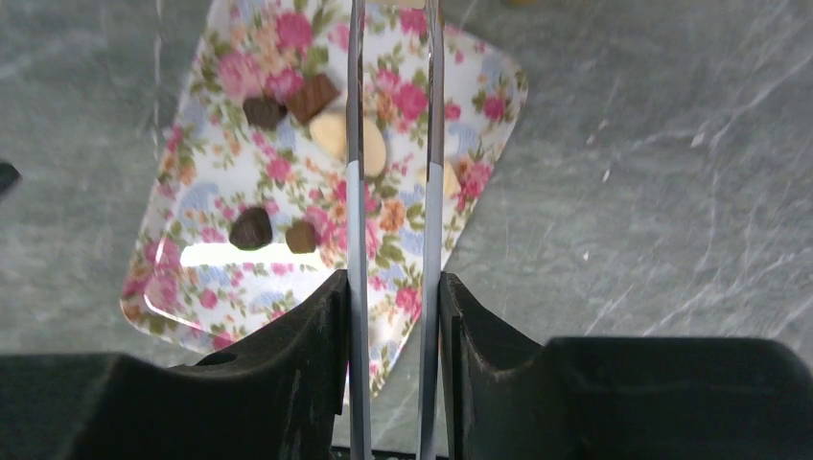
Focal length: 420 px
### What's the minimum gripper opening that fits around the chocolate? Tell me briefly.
Around 3 cm across.

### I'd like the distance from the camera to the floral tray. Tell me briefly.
About 32 cm from the camera.

